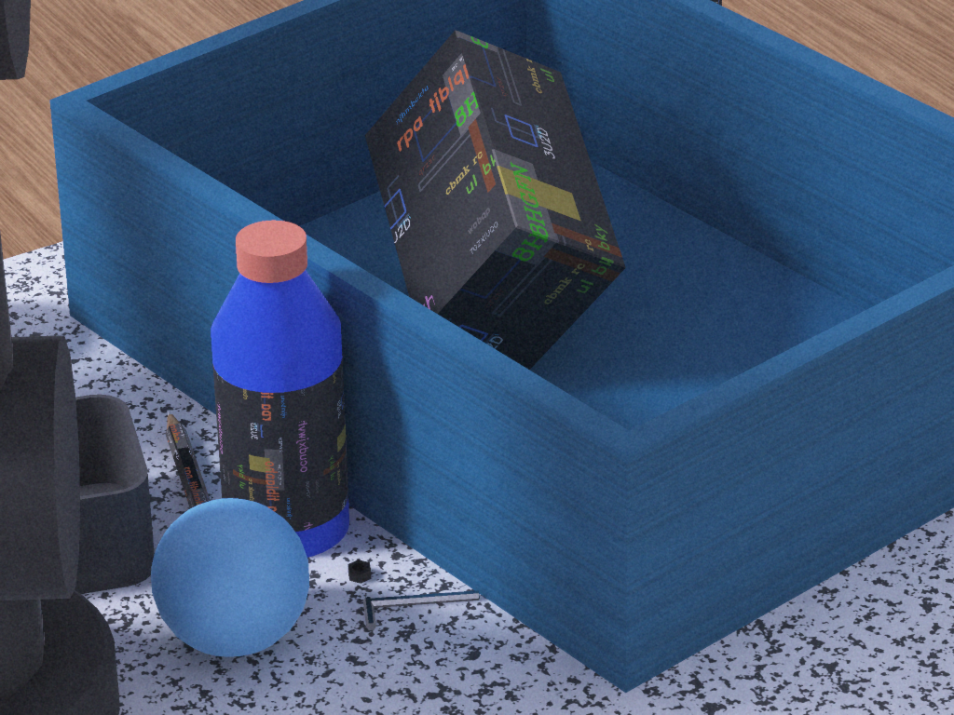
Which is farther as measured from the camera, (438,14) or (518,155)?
(438,14)

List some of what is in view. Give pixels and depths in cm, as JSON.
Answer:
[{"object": "box", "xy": [494, 197], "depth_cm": 160.1}, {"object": "bottle", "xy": [281, 388], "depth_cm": 149.8}]

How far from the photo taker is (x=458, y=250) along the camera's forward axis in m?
1.612

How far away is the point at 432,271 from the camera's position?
162.5cm

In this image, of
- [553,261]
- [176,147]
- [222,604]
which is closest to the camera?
[222,604]

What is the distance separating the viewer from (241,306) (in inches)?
58.80

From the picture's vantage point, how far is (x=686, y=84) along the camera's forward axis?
68.93 inches

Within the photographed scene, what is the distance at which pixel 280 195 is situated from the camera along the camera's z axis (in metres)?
1.766

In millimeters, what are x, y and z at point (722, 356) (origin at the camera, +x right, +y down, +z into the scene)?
(117, -1, 1675)

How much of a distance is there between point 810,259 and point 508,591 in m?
0.306

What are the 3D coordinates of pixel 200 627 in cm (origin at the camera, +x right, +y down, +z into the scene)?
(-11.4, 11.2, 145.5)

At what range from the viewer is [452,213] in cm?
162.5

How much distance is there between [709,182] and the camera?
1766 mm

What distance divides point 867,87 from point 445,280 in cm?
22.1

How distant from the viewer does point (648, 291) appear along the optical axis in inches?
67.92

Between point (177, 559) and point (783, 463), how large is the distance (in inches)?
10.06

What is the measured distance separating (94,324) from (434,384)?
0.899 feet

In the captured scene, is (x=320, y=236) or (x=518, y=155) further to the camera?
(x=320, y=236)
